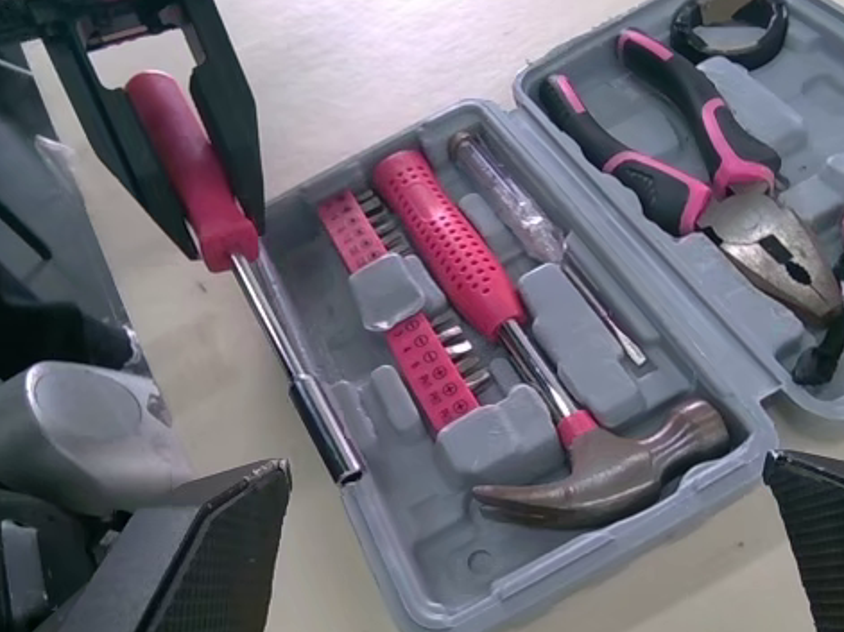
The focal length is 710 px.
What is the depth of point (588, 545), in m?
0.19
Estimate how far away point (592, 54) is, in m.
0.30
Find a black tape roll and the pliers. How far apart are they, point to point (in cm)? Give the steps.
Black tape roll: at (732, 11), depth ≈ 29.6 cm
Pliers: at (739, 142), depth ≈ 24.6 cm
Gap across the image ≈ 7.7 cm
Depth gap = 29.6 − 24.6 = 5.0 cm
Distance = √(gap across the image² + depth gap²) = √(7.7² + 5.0²) = 9.2 cm
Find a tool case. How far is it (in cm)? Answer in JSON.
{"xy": [425, 598], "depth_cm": 19.6}
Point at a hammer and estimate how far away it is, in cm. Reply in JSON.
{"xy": [459, 251], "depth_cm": 25.5}
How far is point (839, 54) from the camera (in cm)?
26.4
